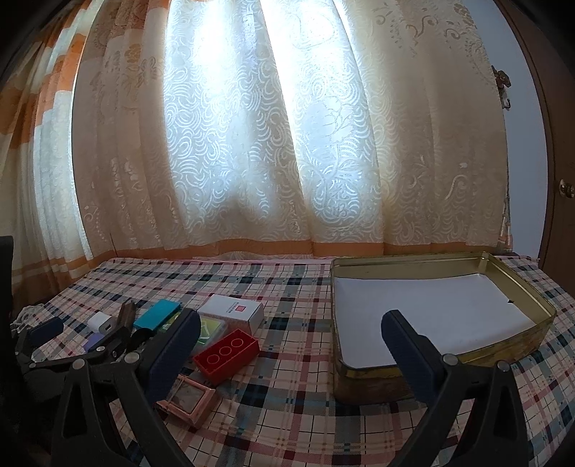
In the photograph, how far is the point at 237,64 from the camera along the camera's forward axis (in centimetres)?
30.4

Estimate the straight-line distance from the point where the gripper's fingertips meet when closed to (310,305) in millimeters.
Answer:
177

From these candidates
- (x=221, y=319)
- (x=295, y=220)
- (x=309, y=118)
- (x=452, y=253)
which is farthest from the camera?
(x=295, y=220)

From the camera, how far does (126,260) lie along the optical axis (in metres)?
0.508

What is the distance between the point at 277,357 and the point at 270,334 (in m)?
0.039

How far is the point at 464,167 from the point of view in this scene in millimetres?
304

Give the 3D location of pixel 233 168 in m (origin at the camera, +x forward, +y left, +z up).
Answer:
(0.429, 0.118, 0.165)

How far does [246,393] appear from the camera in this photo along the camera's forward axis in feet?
0.553

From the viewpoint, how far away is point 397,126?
0.319 metres

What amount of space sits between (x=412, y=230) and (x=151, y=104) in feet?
1.999

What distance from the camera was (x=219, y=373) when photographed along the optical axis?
175 mm

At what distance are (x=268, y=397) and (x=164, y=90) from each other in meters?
0.548

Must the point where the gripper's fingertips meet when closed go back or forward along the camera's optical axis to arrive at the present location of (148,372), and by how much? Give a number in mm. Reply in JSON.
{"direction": "back", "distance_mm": 74}

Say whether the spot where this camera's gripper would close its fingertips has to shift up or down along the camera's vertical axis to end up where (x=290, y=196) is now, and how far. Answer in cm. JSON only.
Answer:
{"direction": "up", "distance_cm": 12.8}

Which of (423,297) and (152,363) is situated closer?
(152,363)

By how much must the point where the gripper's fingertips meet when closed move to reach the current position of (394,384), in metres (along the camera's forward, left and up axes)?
(0.005, -0.081, -0.071)

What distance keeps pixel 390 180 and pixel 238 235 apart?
1.091 ft

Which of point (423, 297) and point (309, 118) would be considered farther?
point (309, 118)

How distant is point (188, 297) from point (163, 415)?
218 millimetres

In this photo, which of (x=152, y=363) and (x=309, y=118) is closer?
(x=152, y=363)

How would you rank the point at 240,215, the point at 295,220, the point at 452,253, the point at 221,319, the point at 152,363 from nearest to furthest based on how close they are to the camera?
the point at 152,363, the point at 221,319, the point at 452,253, the point at 295,220, the point at 240,215

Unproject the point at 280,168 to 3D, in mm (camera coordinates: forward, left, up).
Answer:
(370, 16, 138)

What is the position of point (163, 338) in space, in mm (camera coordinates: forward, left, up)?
(74, 51, -37)

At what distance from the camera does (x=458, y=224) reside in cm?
35.5

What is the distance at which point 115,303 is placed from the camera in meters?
0.312

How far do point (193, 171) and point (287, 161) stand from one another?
0.644ft

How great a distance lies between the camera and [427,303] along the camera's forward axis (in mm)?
253
